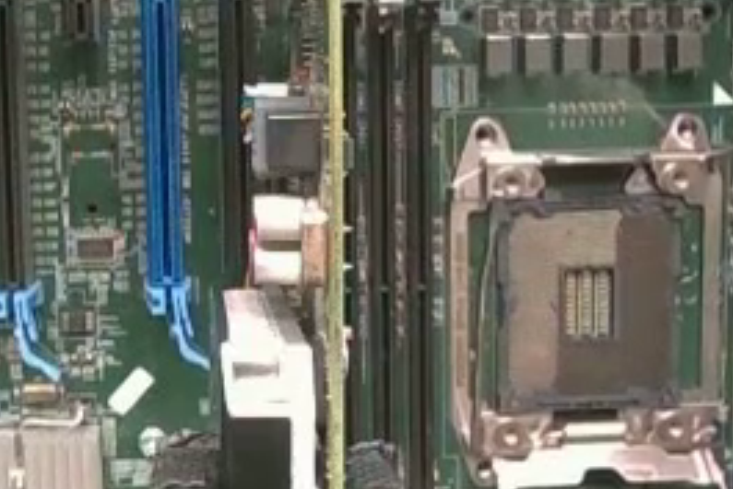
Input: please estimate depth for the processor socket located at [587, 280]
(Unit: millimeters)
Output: 301
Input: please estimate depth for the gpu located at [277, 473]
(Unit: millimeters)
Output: 123
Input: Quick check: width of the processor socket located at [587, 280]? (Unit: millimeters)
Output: 77
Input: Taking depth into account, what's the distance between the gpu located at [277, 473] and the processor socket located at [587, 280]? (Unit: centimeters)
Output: 20.3
